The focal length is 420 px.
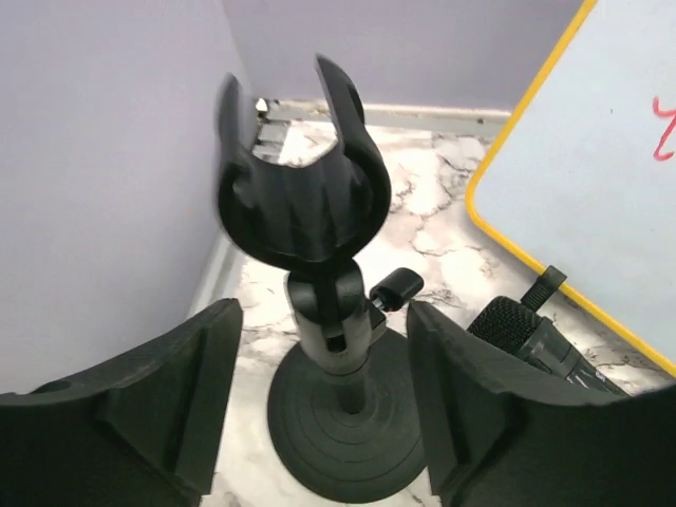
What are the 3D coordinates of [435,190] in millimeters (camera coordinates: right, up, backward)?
(80, 58, -354)

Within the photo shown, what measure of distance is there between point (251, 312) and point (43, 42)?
0.20 m

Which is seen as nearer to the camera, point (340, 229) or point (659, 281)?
point (340, 229)

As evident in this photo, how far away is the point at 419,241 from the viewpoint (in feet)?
1.09

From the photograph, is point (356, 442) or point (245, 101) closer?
point (356, 442)

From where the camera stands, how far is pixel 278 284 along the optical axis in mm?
319

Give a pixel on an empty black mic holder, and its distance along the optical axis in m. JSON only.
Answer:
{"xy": [317, 201], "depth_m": 0.105}

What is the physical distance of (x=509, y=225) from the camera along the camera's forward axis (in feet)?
0.96

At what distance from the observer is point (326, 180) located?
0.11m

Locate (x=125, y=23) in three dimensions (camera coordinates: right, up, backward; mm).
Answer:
(-130, 141, -245)

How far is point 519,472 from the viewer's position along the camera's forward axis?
6.0 centimetres

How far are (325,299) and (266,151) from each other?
32.6 cm

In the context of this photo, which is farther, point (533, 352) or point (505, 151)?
point (505, 151)

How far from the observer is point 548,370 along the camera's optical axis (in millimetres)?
236

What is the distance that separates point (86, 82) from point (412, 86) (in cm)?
27.8

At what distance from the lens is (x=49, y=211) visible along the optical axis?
0.692 ft

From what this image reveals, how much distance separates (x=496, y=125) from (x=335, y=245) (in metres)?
0.34

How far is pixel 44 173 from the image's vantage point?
8.08 inches
